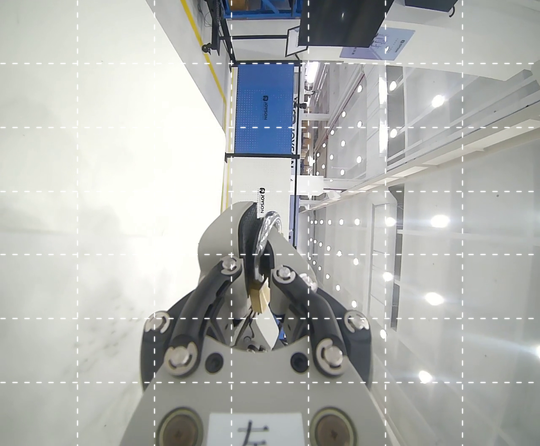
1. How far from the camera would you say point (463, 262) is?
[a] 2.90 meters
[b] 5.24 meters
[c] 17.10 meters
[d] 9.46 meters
[b]
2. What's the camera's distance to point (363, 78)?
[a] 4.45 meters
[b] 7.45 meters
[b]
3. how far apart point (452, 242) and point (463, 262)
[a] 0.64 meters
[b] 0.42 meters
[a]
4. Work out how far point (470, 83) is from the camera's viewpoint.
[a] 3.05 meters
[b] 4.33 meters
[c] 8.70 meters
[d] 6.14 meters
[b]
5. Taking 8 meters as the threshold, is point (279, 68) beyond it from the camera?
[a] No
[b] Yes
[a]
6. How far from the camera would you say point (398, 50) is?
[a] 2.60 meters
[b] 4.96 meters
[a]
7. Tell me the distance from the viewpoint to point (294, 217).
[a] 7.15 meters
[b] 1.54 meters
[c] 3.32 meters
[c]
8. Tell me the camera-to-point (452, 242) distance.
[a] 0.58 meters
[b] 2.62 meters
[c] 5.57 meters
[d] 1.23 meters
[c]
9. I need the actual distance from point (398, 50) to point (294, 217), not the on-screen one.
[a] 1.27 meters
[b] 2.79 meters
[b]
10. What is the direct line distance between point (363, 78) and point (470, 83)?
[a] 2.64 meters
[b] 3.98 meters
[b]
